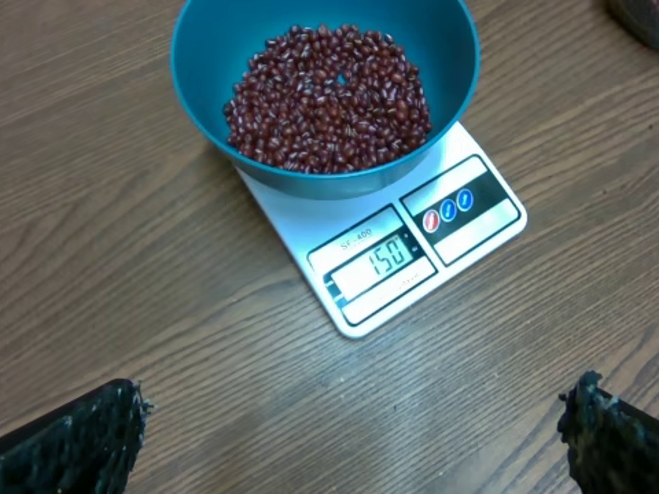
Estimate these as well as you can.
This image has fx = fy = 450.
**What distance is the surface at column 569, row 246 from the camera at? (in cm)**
30.4

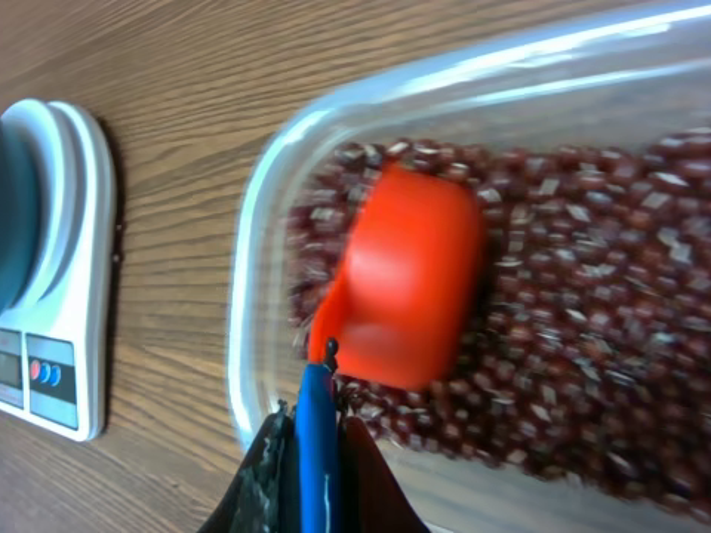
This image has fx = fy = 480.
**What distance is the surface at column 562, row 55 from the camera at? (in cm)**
10.3

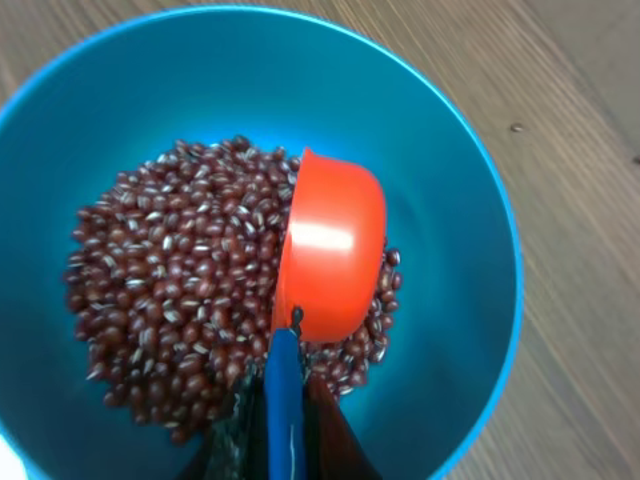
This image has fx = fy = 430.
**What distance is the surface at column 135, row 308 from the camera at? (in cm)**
15.2

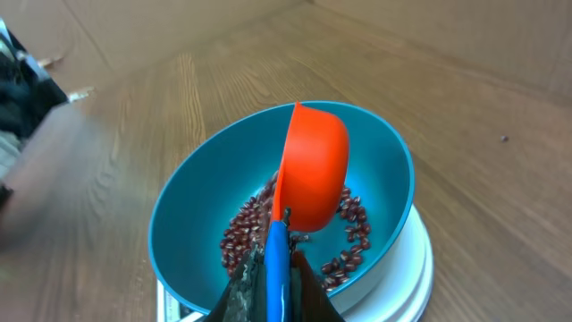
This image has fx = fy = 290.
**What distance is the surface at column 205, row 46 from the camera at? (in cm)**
83.4

